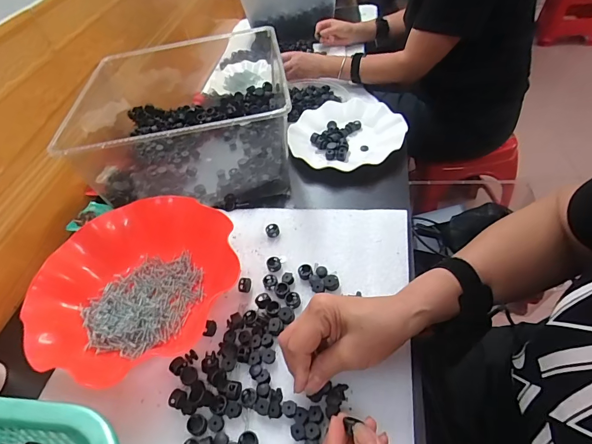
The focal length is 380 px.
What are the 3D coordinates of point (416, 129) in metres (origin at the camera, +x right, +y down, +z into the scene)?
(0.319, -0.244, 1.004)

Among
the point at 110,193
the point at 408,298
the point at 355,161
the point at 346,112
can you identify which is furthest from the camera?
the point at 346,112

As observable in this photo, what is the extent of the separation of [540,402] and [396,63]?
74.5 cm

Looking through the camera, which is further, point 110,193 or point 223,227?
point 110,193

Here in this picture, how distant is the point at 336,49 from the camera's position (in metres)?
1.11

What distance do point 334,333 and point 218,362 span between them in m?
0.13

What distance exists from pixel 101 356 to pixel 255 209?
0.26 m

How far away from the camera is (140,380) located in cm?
38.8

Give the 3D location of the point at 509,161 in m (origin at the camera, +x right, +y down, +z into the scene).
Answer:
(0.591, -0.167, 1.049)

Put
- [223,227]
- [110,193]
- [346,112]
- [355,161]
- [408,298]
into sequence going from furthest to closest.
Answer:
1. [346,112]
2. [355,161]
3. [110,193]
4. [223,227]
5. [408,298]

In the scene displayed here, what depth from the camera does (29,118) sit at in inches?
20.64

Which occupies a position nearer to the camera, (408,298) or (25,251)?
(408,298)

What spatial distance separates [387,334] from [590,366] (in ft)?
0.45

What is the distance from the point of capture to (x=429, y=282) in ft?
1.14

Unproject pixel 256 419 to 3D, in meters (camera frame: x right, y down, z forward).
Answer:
(-0.036, 0.182, 0.348)

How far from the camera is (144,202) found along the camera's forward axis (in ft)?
1.58

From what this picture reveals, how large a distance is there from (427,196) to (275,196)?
2.046ft

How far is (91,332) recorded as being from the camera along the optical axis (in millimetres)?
411

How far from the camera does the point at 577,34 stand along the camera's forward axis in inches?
82.53

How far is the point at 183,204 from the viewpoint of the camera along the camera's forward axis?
0.48m

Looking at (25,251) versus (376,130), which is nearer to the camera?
(25,251)

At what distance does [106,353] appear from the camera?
1.321ft

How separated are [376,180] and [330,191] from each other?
70 millimetres
